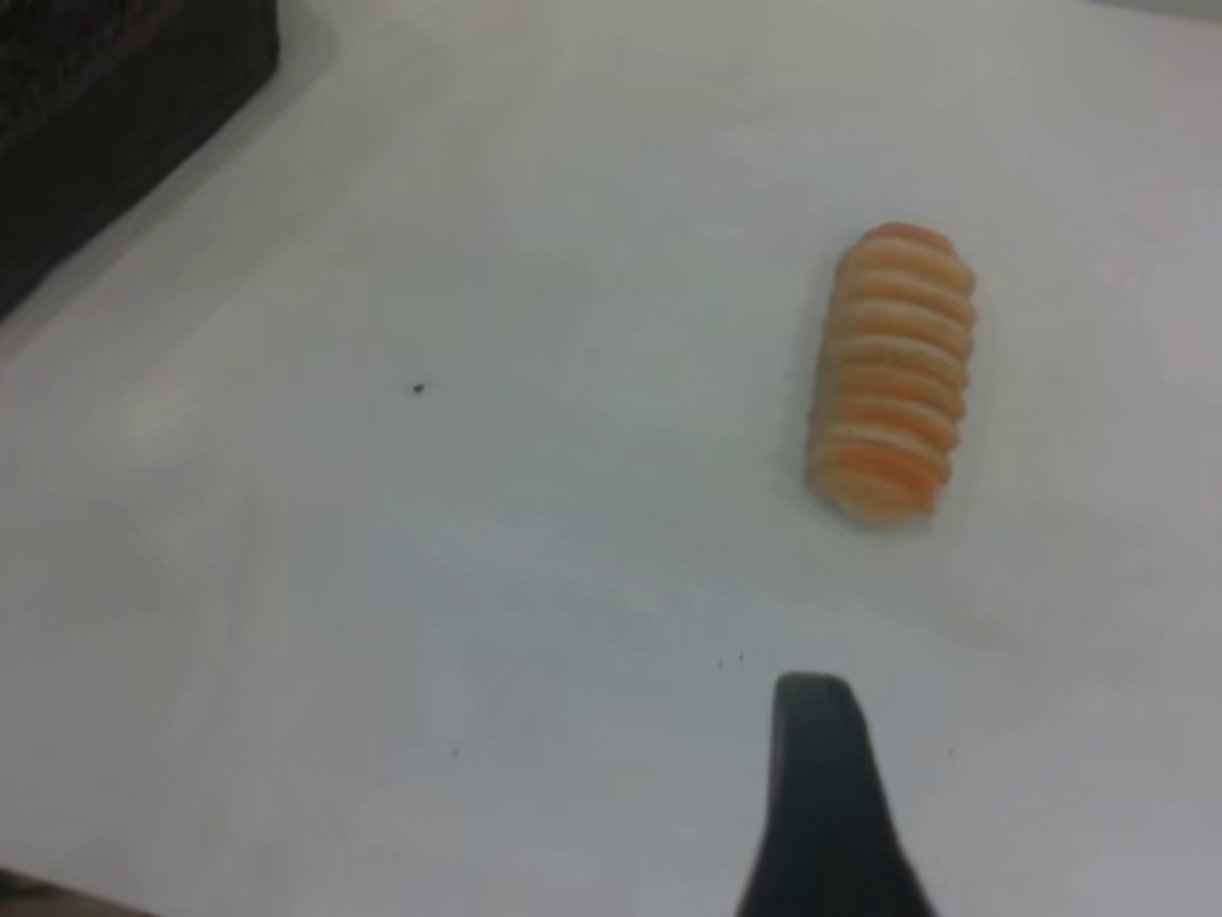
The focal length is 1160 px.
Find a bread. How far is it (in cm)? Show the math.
Pixel: (888, 409)
Opposite edges: (819, 362), (964, 386)
Apparent size = √((964 − 819)² + (386 − 362)²) = 147 px
True size ≈ 6.1 cm
Distance = focal length × true size / apparent size = 1160 × 6.1 / 147 = 48.1 cm
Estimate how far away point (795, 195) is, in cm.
58.7
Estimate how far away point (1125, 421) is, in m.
0.52
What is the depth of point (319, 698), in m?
0.47
